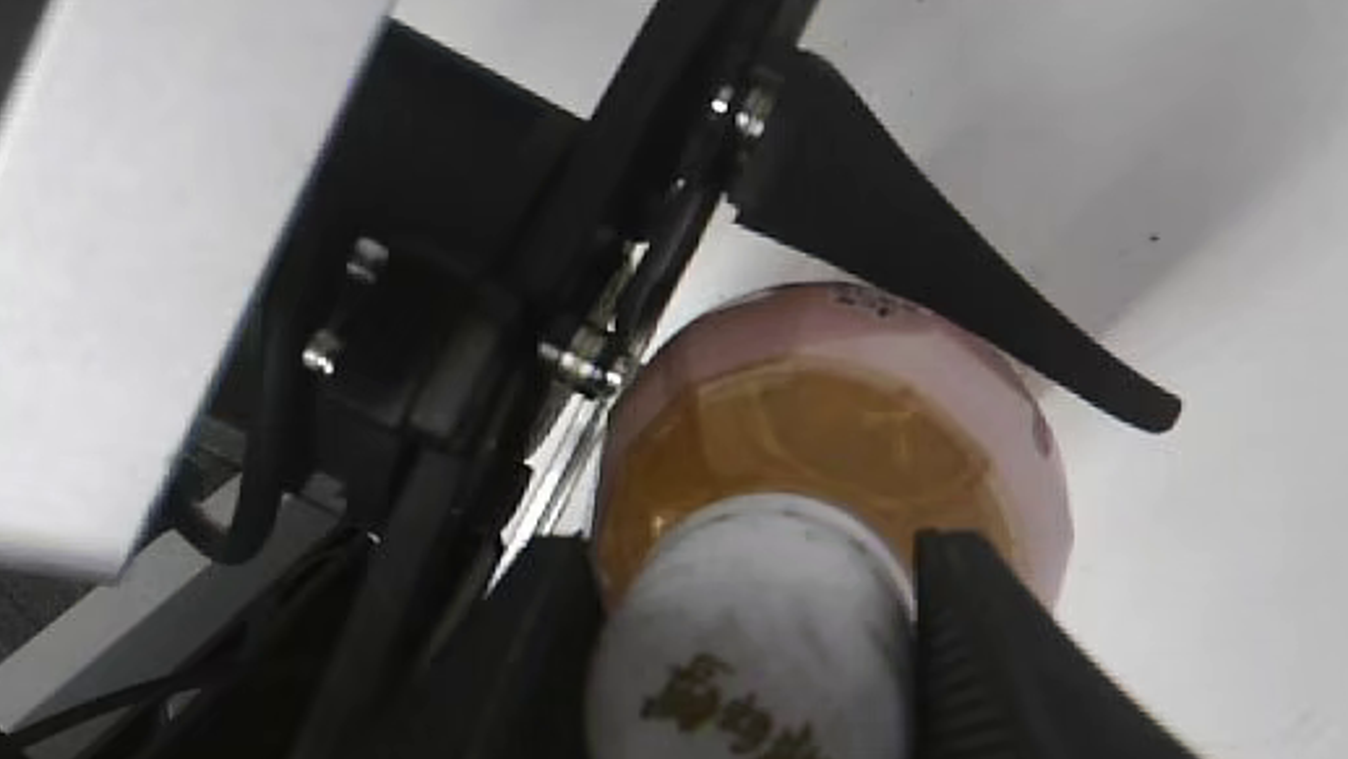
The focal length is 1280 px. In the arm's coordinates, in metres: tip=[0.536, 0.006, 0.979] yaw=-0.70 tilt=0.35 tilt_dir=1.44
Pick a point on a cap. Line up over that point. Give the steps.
Cap: at (744, 695)
Going straight down, the gripper lands at: (758, 632)
Error right in the picture ≈ 0.001 m
Error up in the picture ≈ -0.002 m
Picture right, in the arm's axes = (cos(yaw), sin(yaw)) = (cos(-0.70), sin(-0.70)) = (0.765, -0.644)
Picture up, in the arm's axes = (-sin(yaw), cos(yaw)) = (0.644, 0.765)
Move = error right × picture right + error up × picture up = 0.001 × (0.765, -0.644) + (-0.002) × (0.644, 0.765) = (-0.001, -0.002) m
Goal = tip + move = (0.536, 0.006) + (-0.001, -0.002) = (0.535, 0.004) m
Length of the move = √((-0.001)² + (-0.002)²) = 0.002 m
Already lined up (within 0.02 m)? 0.002 < 0.02, so yes
